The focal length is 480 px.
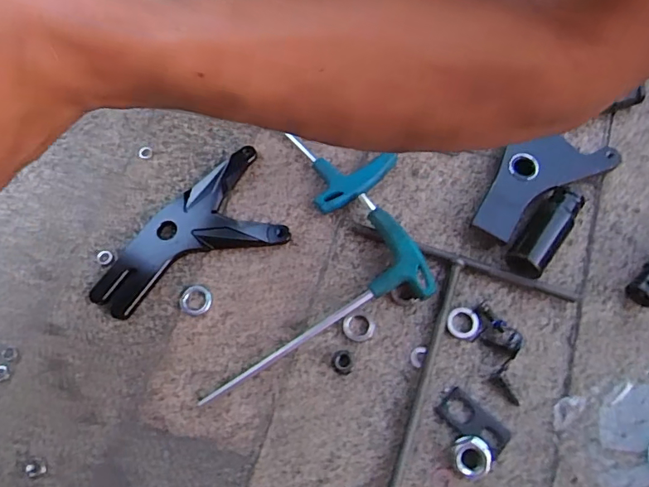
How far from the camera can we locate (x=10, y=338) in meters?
0.40

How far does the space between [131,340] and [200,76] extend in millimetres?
263

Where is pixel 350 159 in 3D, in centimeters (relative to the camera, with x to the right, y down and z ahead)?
(2.3, -7.5, 43.0)

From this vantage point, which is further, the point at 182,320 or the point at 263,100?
the point at 182,320

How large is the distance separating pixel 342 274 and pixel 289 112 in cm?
20.7

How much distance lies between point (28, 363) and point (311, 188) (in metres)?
0.26

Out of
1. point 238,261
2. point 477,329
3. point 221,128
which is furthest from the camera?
point 221,128

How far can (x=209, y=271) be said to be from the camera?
401 mm

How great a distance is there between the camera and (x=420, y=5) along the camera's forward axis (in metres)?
0.19

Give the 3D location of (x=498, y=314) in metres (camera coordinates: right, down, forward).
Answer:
(0.135, 0.055, 0.366)

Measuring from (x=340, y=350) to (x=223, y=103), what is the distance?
0.745 ft

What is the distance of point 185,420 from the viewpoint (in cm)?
36.2

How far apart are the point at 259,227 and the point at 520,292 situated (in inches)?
8.65

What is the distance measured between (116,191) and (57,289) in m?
0.09

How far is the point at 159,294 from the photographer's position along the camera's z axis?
39.8 centimetres

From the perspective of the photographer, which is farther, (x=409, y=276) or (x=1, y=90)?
(x=409, y=276)

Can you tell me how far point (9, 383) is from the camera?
382mm

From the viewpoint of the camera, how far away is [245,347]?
14.83 inches

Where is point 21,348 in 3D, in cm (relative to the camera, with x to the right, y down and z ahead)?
(-23.6, 8.2, 39.1)

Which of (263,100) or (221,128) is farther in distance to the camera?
(221,128)

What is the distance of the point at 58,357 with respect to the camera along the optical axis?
38.6 centimetres

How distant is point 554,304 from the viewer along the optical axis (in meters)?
0.37

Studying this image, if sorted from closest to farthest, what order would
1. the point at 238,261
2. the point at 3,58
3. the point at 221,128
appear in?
1. the point at 3,58
2. the point at 238,261
3. the point at 221,128
